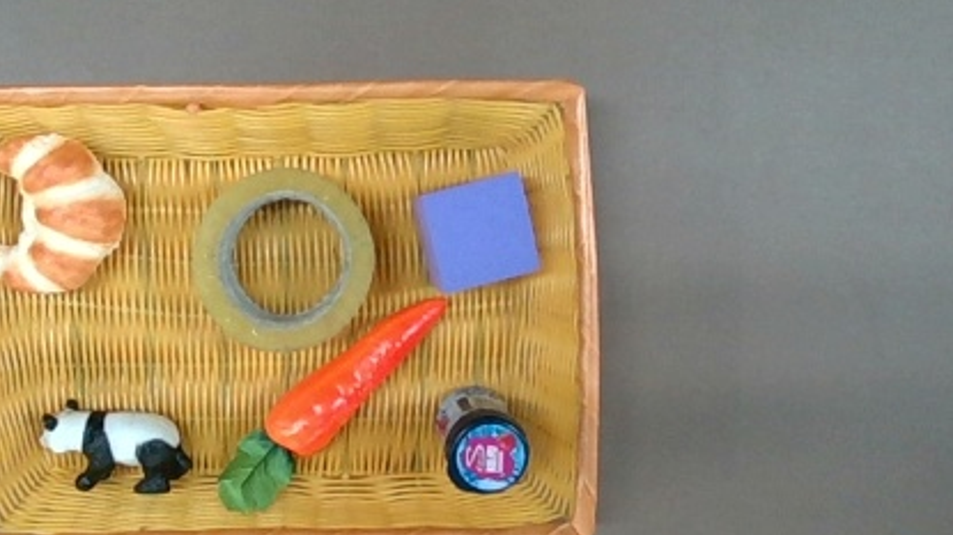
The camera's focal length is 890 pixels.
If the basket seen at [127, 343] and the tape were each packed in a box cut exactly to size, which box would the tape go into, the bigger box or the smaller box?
The smaller box.

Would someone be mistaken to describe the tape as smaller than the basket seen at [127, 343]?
No.

